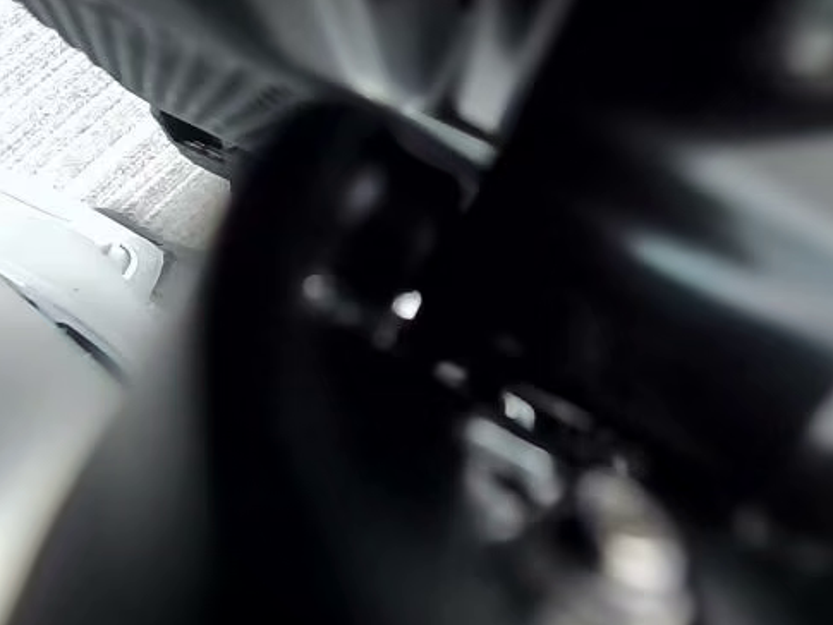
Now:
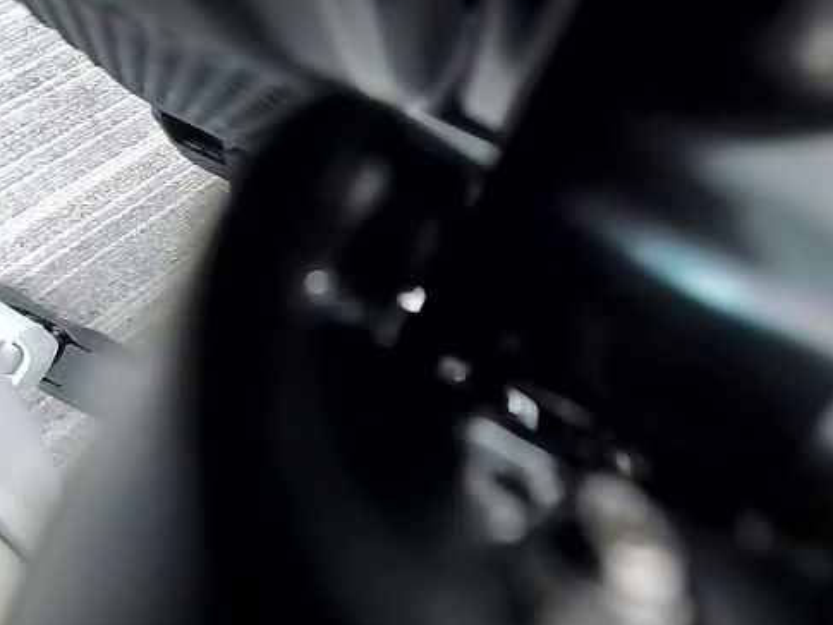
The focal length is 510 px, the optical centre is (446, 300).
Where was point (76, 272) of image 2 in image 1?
[173, 195]
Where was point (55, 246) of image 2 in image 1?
[152, 171]
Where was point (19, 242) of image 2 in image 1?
[121, 170]
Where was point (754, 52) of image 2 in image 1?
on the gripper
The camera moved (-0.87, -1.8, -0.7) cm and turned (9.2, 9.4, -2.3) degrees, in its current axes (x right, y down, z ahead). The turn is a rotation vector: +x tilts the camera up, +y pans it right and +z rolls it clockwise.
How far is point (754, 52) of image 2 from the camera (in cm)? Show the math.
Match in image 1: it moves with the camera, so can't triangulate
Depth by eye ≈ 5.5 cm
